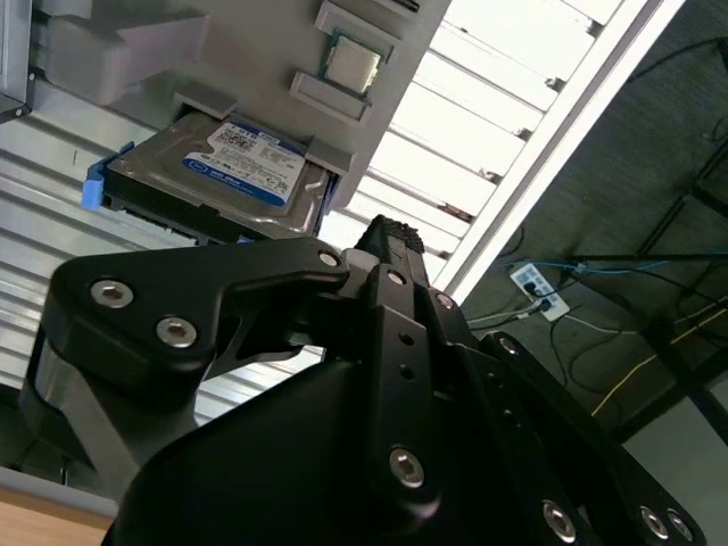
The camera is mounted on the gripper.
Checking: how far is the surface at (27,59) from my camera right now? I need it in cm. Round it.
About 32 cm.

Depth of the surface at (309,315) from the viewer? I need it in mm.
About 108 mm.

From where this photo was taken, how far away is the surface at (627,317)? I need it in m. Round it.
About 1.40 m.

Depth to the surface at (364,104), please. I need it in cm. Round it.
About 32 cm.

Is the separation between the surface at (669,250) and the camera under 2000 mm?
Yep.

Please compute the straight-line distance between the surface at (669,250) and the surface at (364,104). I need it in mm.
About 1286 mm.

